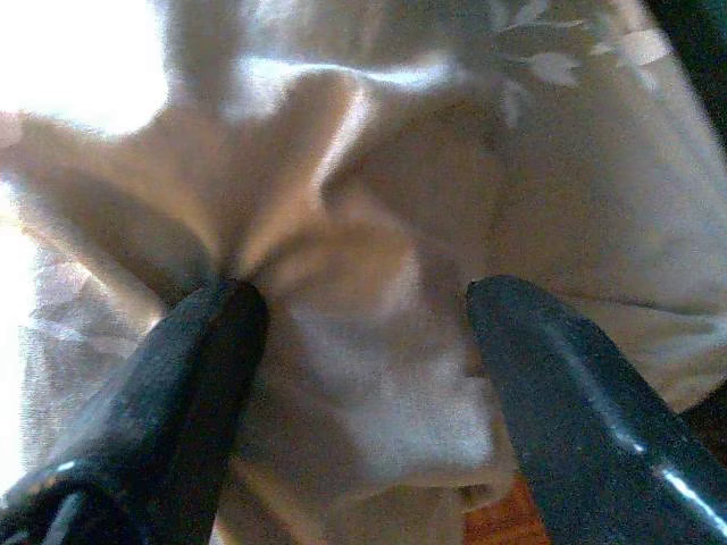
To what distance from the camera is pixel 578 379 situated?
64 millimetres

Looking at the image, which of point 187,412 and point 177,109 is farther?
point 177,109

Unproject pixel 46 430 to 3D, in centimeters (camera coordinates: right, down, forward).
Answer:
(-5.9, 3.1, 8.6)

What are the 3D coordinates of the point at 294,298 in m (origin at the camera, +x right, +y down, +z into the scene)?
(-0.015, 0.007, 0.101)

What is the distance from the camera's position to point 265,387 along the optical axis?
91 millimetres

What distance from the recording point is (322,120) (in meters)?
0.09

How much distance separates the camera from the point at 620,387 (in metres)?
0.06

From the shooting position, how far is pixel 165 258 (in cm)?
8.7

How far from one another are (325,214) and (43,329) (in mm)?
58

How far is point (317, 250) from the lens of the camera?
0.10m

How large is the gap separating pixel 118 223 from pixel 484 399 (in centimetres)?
8.5

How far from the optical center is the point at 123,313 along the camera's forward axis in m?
0.09

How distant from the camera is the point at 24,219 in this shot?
0.09 m

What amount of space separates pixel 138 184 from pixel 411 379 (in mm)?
69

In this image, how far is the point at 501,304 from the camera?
91 millimetres

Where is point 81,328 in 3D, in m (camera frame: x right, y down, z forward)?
(-0.052, 0.012, 0.085)

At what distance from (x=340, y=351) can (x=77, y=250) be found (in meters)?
0.06

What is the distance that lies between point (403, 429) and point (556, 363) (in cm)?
4.1

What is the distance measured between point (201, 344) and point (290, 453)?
3.8cm

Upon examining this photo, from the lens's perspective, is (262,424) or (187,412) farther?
(262,424)
